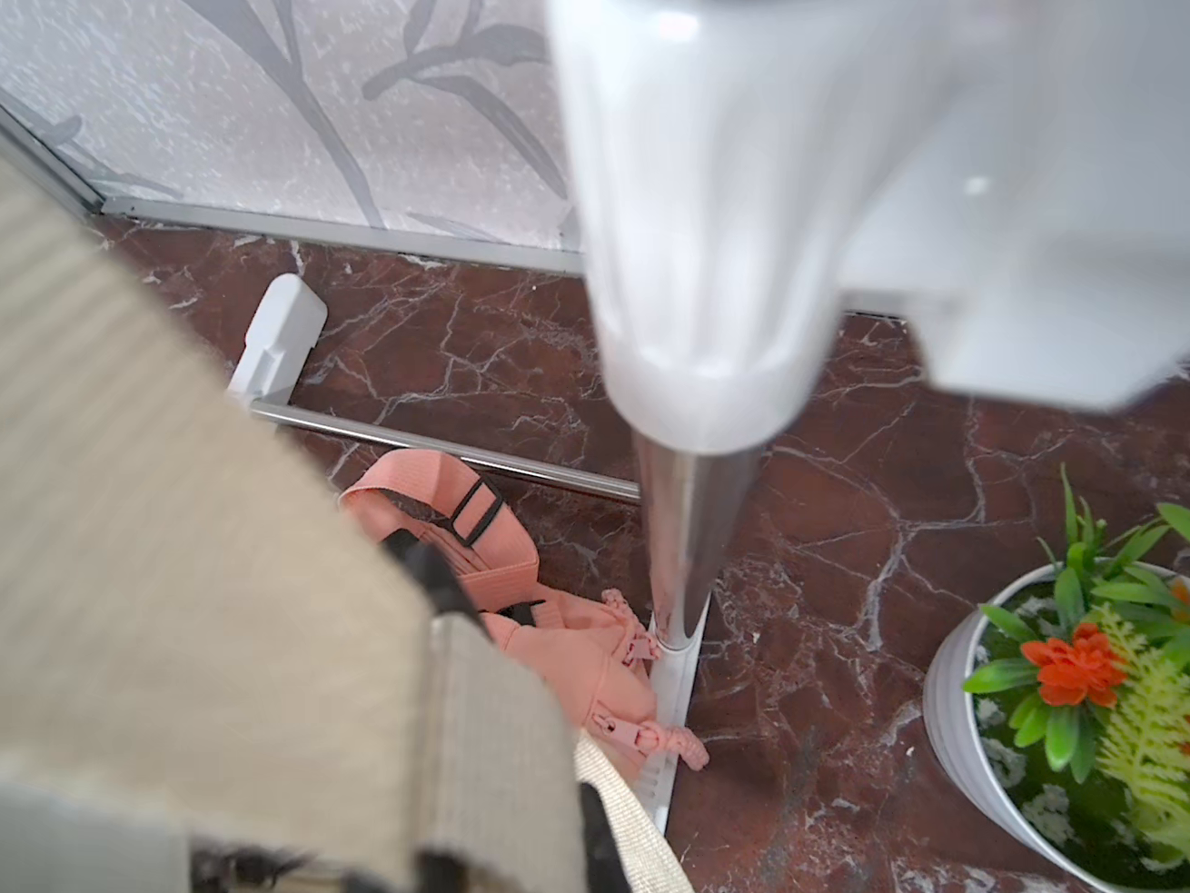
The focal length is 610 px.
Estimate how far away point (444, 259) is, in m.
0.565
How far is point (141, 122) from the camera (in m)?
0.578
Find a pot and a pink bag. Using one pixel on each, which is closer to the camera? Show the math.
Pot: at (950, 717), depth ≈ 28.9 cm
Pink bag: at (581, 641), depth ≈ 38.2 cm
Compare the depths: 28.9 < 38.2
Closer: pot
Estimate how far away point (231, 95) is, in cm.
51.6
